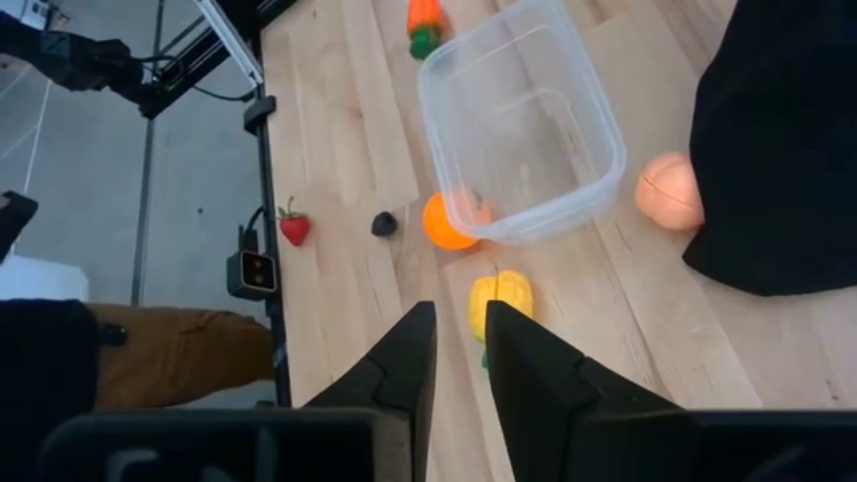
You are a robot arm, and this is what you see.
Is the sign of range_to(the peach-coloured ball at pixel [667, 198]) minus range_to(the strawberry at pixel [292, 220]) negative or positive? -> negative
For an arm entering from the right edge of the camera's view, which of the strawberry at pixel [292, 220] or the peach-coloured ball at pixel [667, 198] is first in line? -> the peach-coloured ball
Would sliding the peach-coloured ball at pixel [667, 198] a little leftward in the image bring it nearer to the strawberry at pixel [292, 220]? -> yes
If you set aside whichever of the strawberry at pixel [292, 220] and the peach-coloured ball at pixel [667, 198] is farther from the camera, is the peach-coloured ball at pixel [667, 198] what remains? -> yes
